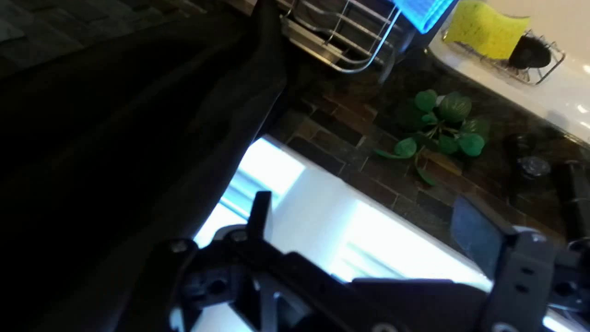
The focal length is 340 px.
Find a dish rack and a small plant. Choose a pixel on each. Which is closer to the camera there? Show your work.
Dish rack: at (531, 76), depth ≈ 62.1 cm
Small plant: at (433, 114), depth ≈ 56.0 cm
Compare the depths: 56.0 < 62.1
Closer: small plant
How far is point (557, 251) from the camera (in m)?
0.109
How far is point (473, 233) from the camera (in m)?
0.141
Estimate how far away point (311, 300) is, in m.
0.080
